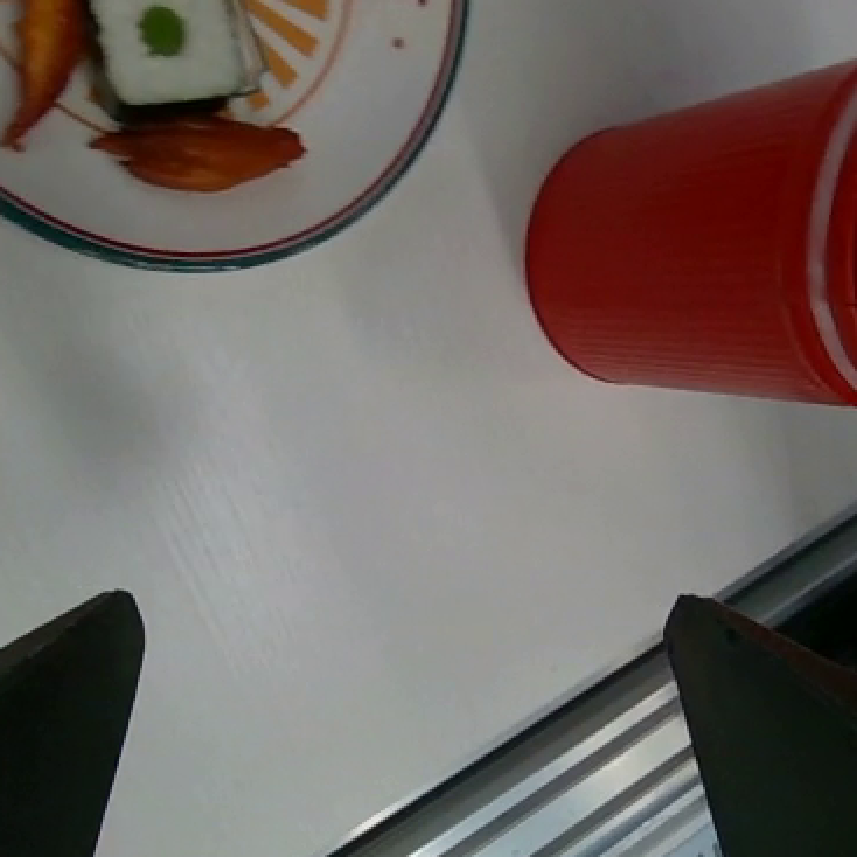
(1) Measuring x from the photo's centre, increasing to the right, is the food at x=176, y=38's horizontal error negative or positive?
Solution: negative
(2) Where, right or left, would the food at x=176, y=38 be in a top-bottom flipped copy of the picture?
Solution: left
